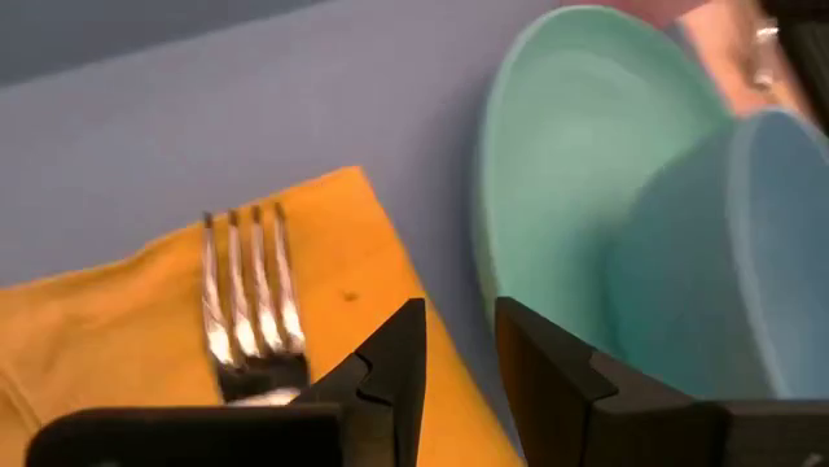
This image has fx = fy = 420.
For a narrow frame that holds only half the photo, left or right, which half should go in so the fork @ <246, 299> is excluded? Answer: Right.
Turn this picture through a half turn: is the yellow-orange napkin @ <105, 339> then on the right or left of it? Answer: Right.
